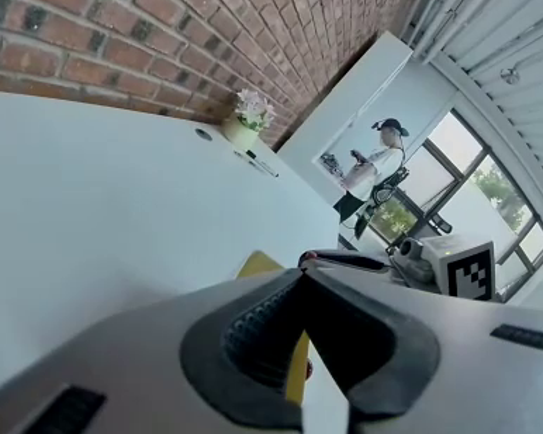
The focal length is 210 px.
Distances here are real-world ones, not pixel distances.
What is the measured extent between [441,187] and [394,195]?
0.723 meters

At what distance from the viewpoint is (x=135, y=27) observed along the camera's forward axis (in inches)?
10.75

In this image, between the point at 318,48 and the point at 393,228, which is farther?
the point at 393,228

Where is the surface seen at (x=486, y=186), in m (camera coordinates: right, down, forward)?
(3.135, -0.275, 2.179)

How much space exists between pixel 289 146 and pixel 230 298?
156.2cm

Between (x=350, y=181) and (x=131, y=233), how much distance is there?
1.798 m

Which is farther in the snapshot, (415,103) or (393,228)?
(393,228)

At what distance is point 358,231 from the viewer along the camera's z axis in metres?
2.018

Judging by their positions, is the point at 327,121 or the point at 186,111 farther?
the point at 327,121

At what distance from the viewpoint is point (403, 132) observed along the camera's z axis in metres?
1.590

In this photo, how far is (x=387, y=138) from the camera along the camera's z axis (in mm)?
1632

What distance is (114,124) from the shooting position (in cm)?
35.6

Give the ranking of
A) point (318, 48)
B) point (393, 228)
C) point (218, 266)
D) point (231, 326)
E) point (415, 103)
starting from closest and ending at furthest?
point (231, 326) < point (218, 266) < point (318, 48) < point (415, 103) < point (393, 228)

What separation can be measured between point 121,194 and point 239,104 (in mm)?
507

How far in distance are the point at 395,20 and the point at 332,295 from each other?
2.216 metres

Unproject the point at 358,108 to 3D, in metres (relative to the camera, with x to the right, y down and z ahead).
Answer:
(0.611, -0.763, 1.288)

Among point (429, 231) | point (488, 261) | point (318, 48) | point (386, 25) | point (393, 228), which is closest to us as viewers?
point (488, 261)

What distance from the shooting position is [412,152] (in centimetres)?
228.0

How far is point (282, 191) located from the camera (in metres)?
0.714

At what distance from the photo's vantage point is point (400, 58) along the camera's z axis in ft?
3.456

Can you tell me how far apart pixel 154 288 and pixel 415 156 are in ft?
10.485

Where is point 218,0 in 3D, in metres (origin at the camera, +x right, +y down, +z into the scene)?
(-0.144, -0.469, 0.322)

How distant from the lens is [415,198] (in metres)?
2.654
